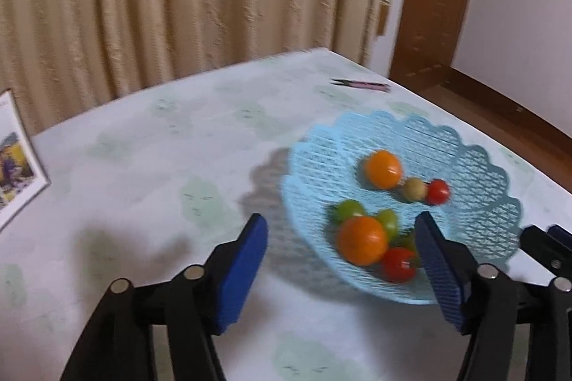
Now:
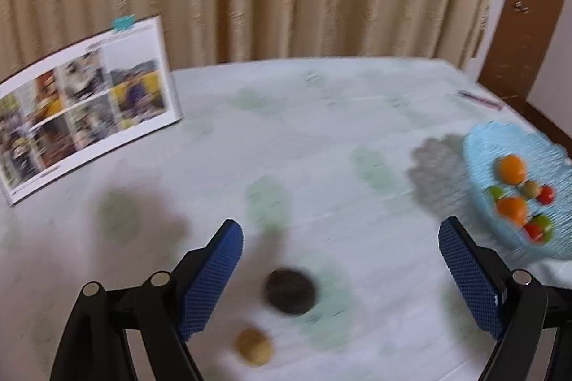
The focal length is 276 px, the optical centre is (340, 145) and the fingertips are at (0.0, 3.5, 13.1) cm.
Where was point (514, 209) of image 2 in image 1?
[362, 236]
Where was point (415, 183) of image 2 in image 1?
[247, 212]
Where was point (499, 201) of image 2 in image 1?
[344, 223]
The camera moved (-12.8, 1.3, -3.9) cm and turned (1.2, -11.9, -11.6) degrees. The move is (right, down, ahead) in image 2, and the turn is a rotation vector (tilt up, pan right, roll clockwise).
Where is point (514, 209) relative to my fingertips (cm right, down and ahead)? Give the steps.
Match in image 1: (362, 236)
Lens distortion: too large to triangulate
Depth by eye ≈ 22.3 cm
Right of the camera ≈ 16.8 cm
Down from the camera ≈ 6.2 cm
From the fingertips = (right, down, depth) - fingertips = (16.8, 6.2, 22.3) - (0.0, 3.5, 13.1) = (16.8, 2.7, 9.2) cm
If I closed now, would that point be between the fingertips? no
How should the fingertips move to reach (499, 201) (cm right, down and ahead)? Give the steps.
Match in image 1: (344, 223)
Lens distortion: too large to triangulate
Depth by eye ≈ 23.7 cm
Right of the camera ≈ 15.8 cm
Down from the camera ≈ 5.5 cm
From the fingertips = (right, down, depth) - fingertips = (15.8, 5.5, 23.7) - (0.0, 3.5, 13.1) = (15.8, 2.0, 10.6) cm
If I closed now, would that point be between the fingertips? no
